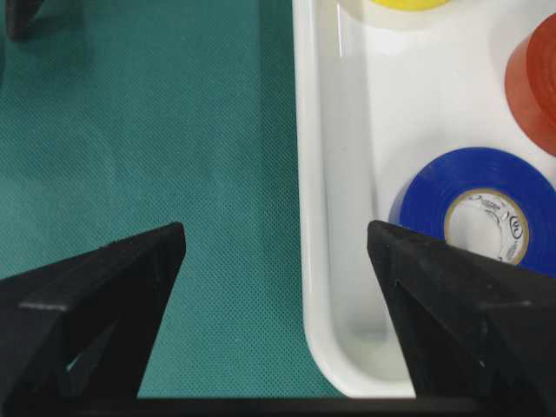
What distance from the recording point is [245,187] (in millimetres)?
252

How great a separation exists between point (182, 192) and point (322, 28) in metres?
0.10

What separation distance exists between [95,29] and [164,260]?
16.9 centimetres

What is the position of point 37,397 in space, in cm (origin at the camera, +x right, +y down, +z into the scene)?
(-3.4, 2.6, 8.1)

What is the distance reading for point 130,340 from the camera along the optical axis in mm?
125

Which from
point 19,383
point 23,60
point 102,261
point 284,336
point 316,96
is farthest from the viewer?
point 23,60

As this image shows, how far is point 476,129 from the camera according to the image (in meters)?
0.27

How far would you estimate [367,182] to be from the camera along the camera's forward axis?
254mm

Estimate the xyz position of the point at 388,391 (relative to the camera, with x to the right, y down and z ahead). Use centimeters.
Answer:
(3.9, 6.0, 19.3)

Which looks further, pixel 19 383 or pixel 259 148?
pixel 259 148

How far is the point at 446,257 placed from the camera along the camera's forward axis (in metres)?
0.11

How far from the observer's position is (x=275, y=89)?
26.4cm

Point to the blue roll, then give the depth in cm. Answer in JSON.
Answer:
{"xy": [473, 213], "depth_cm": 25.2}

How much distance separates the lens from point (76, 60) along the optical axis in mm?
260

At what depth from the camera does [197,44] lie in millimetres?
267

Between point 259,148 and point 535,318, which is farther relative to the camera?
point 259,148

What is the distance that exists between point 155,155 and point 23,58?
0.250ft
